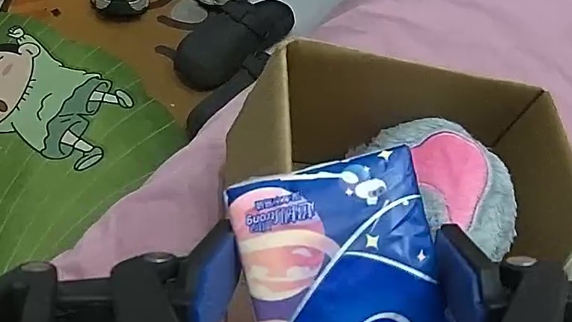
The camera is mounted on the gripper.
1. Where in the image do you see an open cardboard box, and how far from the camera (in millimeters)?
(406,81), 280 mm
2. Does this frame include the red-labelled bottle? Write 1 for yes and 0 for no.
0
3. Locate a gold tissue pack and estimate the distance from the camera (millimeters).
Can't see any gold tissue pack
